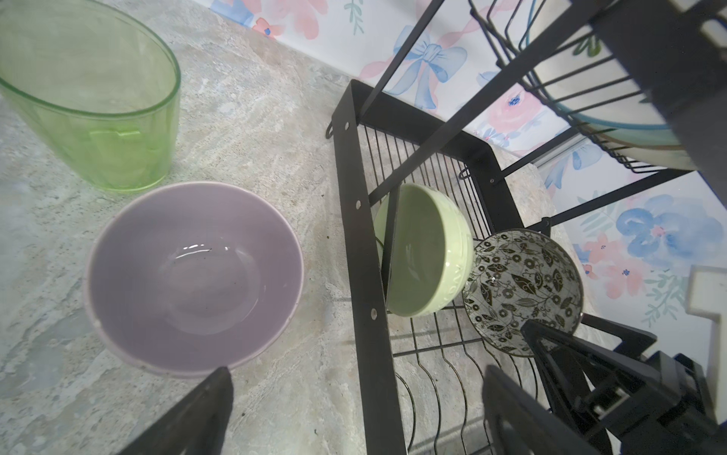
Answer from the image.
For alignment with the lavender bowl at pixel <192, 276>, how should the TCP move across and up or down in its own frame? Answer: Left by 12.6 cm, then down by 2.8 cm
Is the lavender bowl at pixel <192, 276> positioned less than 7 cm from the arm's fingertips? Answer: No
